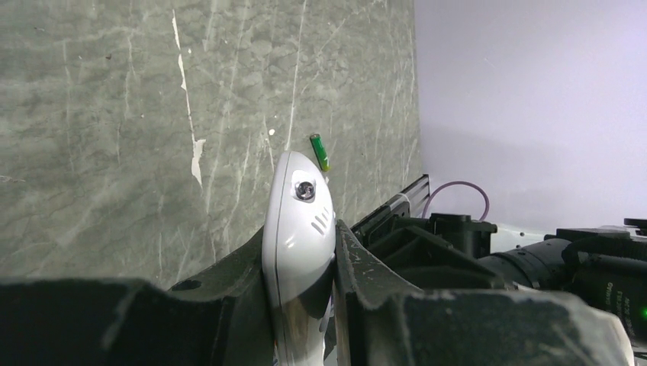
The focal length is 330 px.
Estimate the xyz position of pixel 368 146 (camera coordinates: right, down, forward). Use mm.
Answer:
(66, -57, 480)

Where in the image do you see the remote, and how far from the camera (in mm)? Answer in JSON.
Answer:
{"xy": [299, 229], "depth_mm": 94}

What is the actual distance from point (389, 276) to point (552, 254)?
24.9cm

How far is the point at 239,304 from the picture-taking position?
6.8 centimetres

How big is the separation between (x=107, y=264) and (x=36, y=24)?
0.12 metres

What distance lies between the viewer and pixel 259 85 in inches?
11.08

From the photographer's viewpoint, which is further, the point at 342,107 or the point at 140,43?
the point at 342,107

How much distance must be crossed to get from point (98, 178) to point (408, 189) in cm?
56.1

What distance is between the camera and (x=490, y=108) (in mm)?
676

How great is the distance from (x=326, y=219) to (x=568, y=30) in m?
0.72

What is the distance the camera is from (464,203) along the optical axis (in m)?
0.74

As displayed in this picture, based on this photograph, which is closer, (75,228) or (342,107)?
(75,228)

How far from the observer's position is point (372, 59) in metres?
0.49

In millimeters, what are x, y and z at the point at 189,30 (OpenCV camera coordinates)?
(-90, -105, 221)

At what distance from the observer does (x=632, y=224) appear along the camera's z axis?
0.44 meters

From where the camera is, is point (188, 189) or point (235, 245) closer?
point (188, 189)

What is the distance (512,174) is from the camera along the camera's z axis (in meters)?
0.68

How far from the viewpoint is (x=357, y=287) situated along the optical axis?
7.6 centimetres
